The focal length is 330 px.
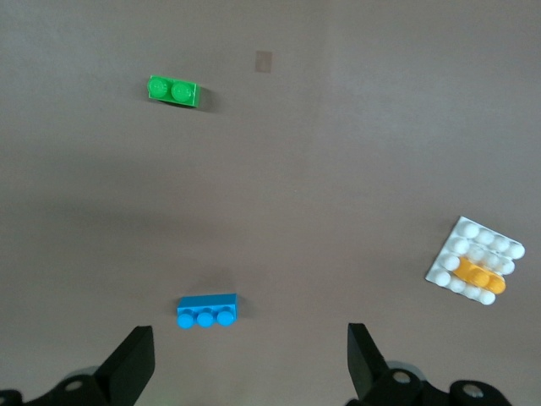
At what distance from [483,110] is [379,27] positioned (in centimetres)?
21.2

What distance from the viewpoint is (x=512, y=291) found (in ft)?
1.952

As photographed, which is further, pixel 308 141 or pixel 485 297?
pixel 485 297

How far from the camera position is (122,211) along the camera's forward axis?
523mm

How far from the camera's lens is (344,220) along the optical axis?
545 millimetres

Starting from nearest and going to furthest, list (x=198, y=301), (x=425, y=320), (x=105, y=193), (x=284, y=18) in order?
(x=284, y=18), (x=105, y=193), (x=198, y=301), (x=425, y=320)

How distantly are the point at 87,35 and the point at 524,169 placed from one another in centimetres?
70.8

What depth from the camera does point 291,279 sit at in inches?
22.31

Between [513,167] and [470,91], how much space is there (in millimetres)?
150

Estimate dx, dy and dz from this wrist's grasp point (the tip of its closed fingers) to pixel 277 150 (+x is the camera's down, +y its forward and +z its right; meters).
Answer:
(-0.149, 0.348, 0.017)

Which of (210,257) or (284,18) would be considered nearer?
(284,18)

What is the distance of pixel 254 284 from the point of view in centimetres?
56.6

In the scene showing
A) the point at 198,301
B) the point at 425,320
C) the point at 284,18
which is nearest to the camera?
the point at 284,18

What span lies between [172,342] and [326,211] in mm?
359

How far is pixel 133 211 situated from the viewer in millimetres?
524

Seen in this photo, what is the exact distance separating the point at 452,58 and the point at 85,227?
0.631 meters

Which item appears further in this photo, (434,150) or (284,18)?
(434,150)

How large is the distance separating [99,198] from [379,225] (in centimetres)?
45.7

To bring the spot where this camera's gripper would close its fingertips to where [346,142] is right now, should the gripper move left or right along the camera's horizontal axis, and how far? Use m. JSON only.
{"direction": "right", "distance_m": 0.125}

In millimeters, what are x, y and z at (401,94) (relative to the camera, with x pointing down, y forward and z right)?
(-173, 501, 198)

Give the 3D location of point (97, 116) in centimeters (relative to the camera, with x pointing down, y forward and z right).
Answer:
(-13.5, 48.6, -26.3)

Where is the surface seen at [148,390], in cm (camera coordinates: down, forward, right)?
(34.4, 60.8, -23.4)

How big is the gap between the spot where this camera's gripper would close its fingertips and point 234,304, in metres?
0.391

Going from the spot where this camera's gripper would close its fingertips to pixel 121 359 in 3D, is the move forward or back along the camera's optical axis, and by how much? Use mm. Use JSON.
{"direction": "back", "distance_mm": 44}

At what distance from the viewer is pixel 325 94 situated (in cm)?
49.5

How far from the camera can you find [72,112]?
1.586 feet

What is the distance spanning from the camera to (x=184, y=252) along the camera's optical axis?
21.45 inches
